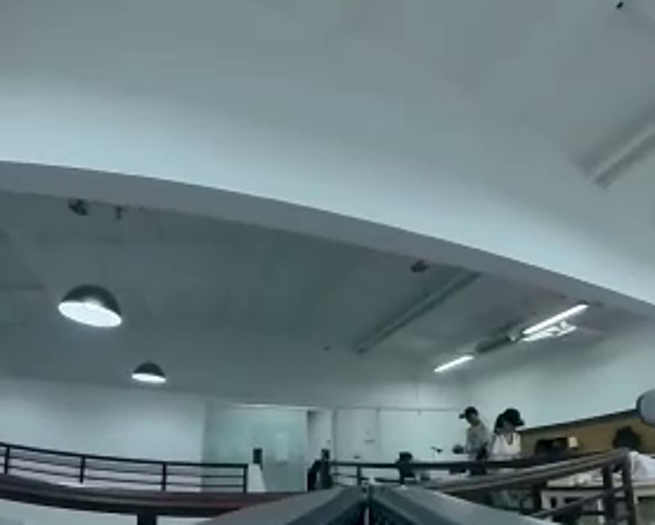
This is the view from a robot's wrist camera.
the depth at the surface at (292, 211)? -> roughly 162 centimetres
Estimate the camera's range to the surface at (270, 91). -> roughly 196 centimetres
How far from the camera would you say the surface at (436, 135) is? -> roughly 228 centimetres
